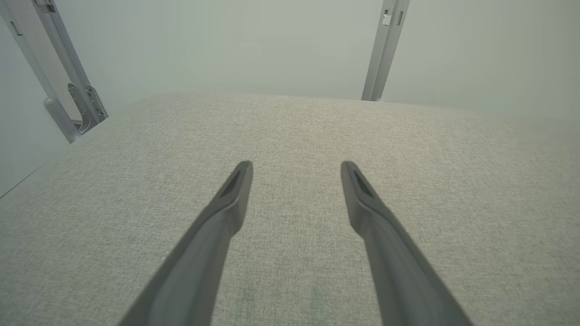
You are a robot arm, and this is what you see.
So is the spot at x=115, y=16 further from the camera than 1.4 metres, would you say? (Y/N) N.
What is the distance between the spot at x=319, y=252 and the spot at x=116, y=50, measured point to point? 0.810 metres.
depth of the spot at x=227, y=112 0.337 metres.
does the camera sit more than 0.3 metres from the spot at x=500, y=106
(Y/N) Y.
From the viewpoint of this shot, is the spot at x=319, y=252 under 0.36 metres away? (Y/N) Y.
Judging from the image, how far is the spot at x=227, y=112 from the spot at x=235, y=117? 0.019 metres.
Tell me the distance from the camera to the spot at x=116, y=50. 0.631 metres.
